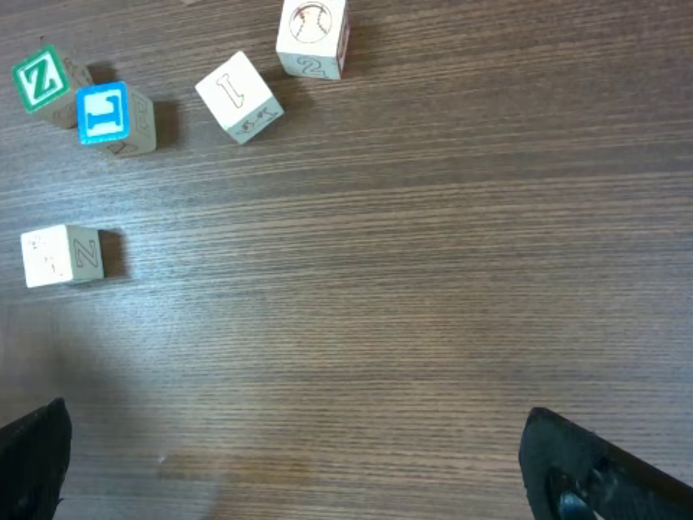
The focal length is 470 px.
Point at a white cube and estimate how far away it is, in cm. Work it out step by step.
Location: (237, 96)
Edge pixels: (217, 69), (262, 129)
Span in pixels = √((262 - 217)² + (129 - 69)²) = 75 px
Actual span ≈ 3.7 cm
Depth = focal length · actual span / span in pixels = 470 · 3.7 / 75 = 23.2 cm
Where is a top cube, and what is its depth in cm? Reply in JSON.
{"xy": [315, 29], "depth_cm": 22.5}
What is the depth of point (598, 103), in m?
0.228
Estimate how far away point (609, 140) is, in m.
0.226
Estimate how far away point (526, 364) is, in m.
0.232
